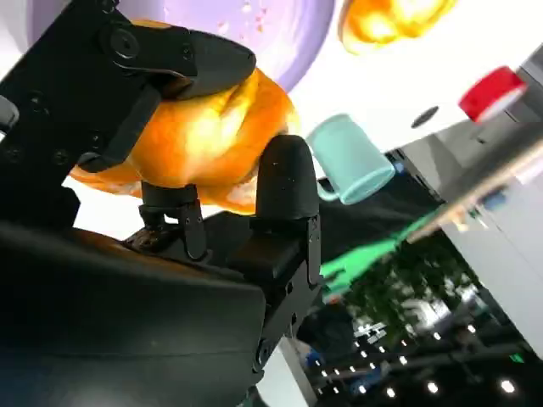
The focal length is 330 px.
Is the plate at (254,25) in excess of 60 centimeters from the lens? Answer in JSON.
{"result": false}

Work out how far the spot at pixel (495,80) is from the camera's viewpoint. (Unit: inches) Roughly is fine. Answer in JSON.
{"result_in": 21}

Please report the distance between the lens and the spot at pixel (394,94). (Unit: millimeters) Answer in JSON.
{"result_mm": 435}

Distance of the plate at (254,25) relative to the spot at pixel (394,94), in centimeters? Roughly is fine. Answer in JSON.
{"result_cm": 26}

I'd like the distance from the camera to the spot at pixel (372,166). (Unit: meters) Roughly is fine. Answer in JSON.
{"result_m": 0.40}

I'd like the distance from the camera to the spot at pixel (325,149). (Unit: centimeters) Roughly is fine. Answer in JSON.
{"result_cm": 42}

